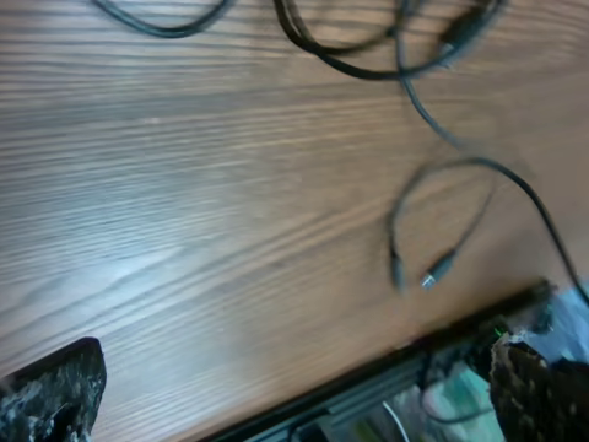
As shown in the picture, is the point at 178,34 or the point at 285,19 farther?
the point at 285,19

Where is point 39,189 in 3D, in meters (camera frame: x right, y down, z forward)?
(-0.123, -0.015, 0.194)

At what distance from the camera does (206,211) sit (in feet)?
0.802

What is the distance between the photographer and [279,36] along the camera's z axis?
8.40 inches

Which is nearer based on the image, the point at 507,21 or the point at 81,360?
the point at 81,360

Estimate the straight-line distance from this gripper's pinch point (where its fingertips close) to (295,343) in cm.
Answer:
26.4

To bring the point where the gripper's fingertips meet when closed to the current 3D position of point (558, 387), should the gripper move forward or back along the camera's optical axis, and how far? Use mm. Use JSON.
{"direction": "back", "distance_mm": 24}

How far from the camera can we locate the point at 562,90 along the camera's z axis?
360 millimetres

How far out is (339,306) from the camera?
0.354 meters

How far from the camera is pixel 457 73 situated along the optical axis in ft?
0.942

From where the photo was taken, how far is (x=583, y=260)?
0.594 metres

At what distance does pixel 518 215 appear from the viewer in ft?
1.411

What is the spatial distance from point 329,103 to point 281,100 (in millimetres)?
34

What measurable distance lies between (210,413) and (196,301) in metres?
0.127

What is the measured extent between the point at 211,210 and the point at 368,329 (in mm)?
225

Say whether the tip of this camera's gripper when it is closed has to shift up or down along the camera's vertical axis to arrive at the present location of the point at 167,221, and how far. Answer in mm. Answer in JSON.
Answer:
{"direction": "up", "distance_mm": 33}

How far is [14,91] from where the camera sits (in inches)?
6.74

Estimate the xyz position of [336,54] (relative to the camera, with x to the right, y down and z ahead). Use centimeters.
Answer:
(2.5, -9.8, 23.5)

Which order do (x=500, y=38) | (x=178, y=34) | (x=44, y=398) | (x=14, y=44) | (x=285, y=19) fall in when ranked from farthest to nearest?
(x=500, y=38) → (x=285, y=19) → (x=178, y=34) → (x=14, y=44) → (x=44, y=398)

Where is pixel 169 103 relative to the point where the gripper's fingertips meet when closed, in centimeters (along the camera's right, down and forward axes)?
(-6.4, -9.3, 10.8)

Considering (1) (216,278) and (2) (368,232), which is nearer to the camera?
(1) (216,278)

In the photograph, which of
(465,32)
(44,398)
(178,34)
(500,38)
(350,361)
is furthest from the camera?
(350,361)

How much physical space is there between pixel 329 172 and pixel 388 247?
108mm

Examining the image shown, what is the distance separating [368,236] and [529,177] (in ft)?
0.673

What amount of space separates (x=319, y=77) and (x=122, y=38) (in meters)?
0.108

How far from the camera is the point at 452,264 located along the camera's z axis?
0.413 metres

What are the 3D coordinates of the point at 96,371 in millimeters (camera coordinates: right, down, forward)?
(-46, 35, 93)
